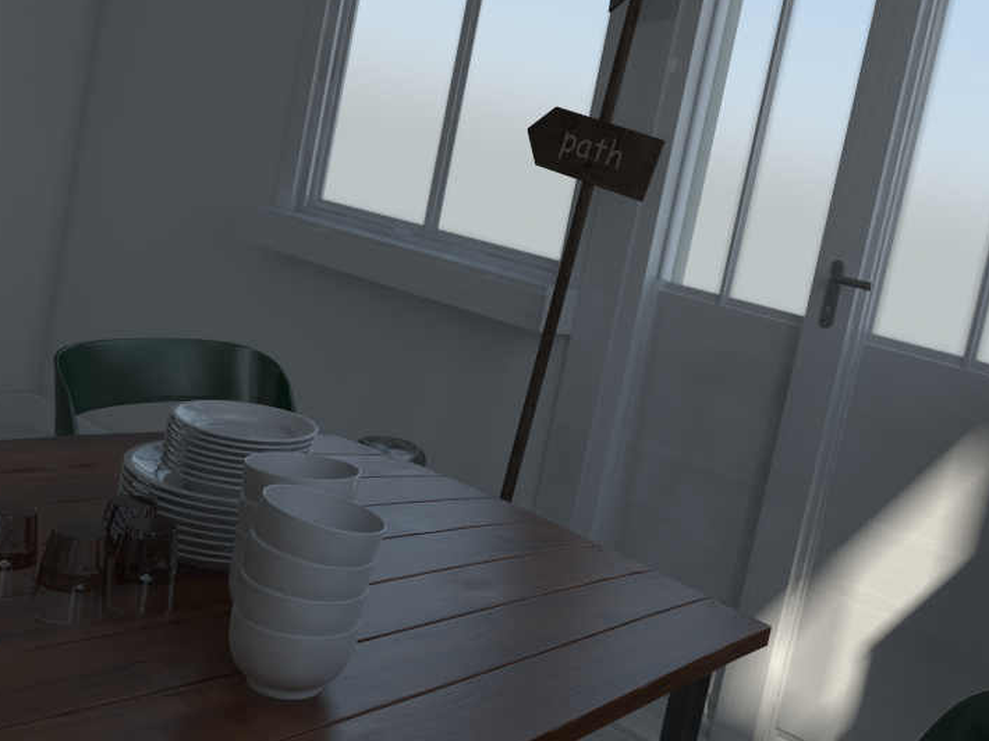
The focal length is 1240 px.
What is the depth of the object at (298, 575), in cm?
145.5
